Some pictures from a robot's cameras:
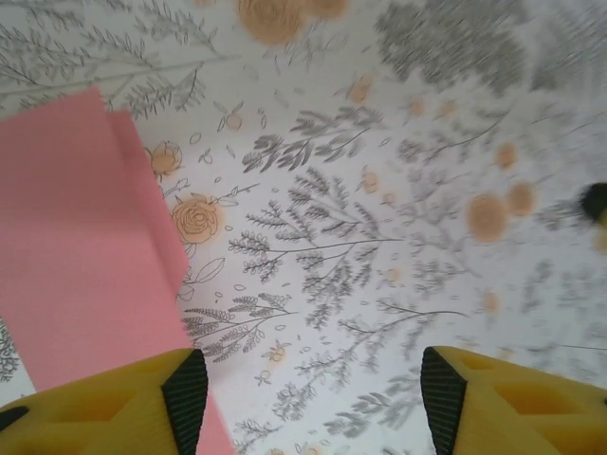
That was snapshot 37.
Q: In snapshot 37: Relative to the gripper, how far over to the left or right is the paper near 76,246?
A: Left by 11.7 cm.
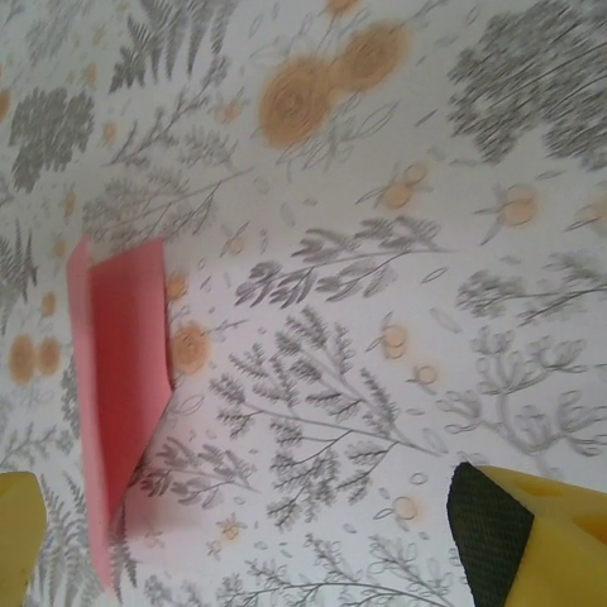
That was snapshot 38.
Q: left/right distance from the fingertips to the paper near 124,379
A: Left by 7.5 cm.
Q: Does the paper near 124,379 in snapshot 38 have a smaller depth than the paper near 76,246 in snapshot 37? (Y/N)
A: N.
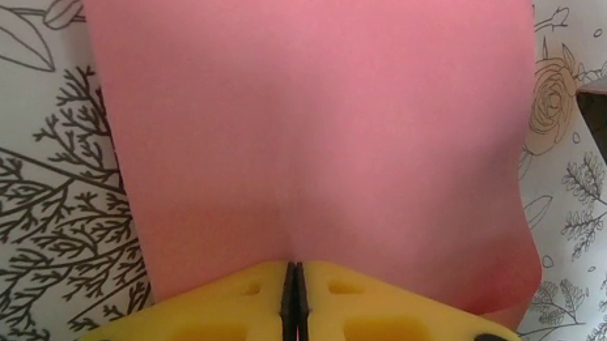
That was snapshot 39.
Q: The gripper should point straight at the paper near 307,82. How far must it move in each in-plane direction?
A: Right by 0.2 cm, then up by 3.6 cm.
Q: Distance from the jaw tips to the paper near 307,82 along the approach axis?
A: Approx. 0.9 cm.
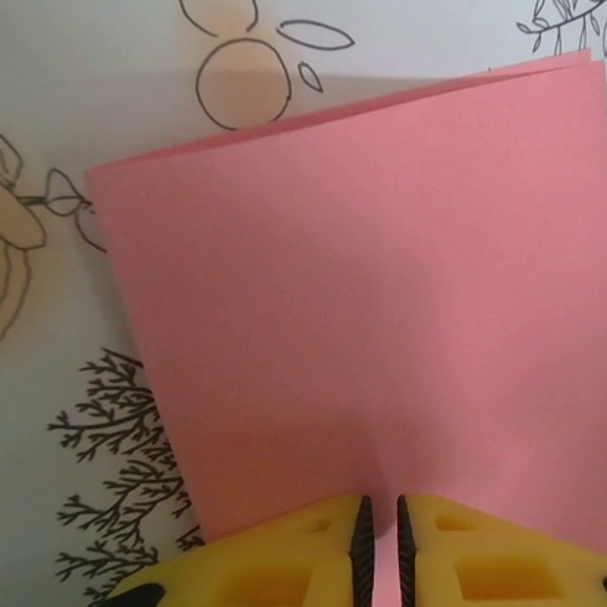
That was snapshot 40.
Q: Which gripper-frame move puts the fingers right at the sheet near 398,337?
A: Right by 0.2 cm, then up by 2.9 cm, then forward by 0.9 cm.
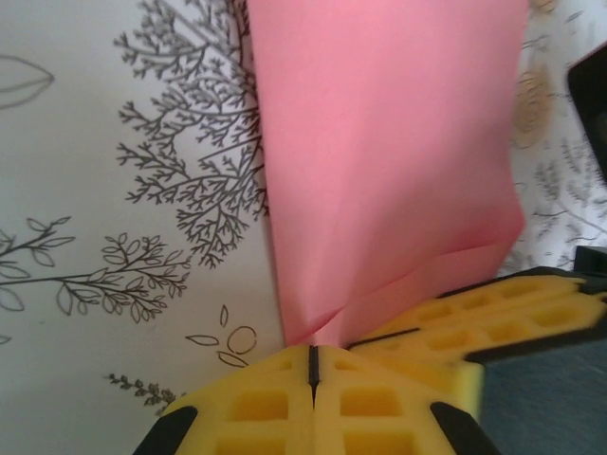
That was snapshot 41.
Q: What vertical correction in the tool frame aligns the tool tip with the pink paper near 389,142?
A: Up by 4.9 cm.
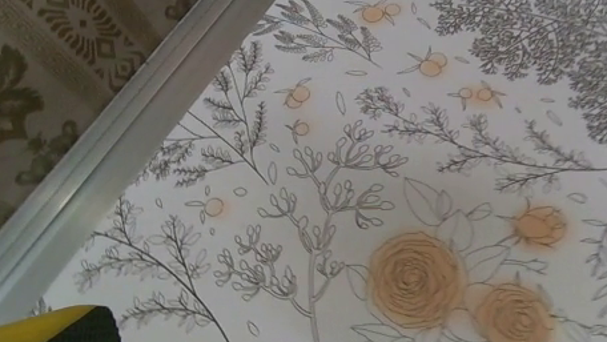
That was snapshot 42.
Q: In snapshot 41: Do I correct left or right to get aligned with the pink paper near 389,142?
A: Right.
